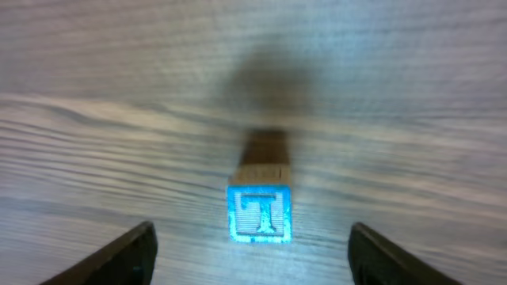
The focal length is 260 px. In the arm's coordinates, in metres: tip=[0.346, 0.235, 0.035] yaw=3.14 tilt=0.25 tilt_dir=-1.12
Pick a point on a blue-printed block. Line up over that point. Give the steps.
Blue-printed block: at (259, 202)
Where the gripper would land: (256, 209)
Offset right in the picture ≈ 0.001 m
Offset up in the picture ≈ 0.004 m
Picture right, in the arm's axes = (cos(yaw), sin(yaw)) = (cos(3.14), sin(3.14)) = (-1.000, 0.002)
Picture up, in the arm's axes = (-sin(yaw), cos(yaw)) = (-0.002, -1.000)
Move = offset right × picture right + offset up × picture up = 0.001 × (-1.000, 0.002) + 0.004 × (-0.002, -1.000) = (-0.001, -0.004) m
Goal = tip + move = (0.346, 0.235) + (-0.001, -0.004) = (0.345, 0.231) m
Distance to move = √((-0.001)² + (-0.004)²) = 0.004 m
Lined up already (within 0.02 m)? 0.004 < 0.02, so yes
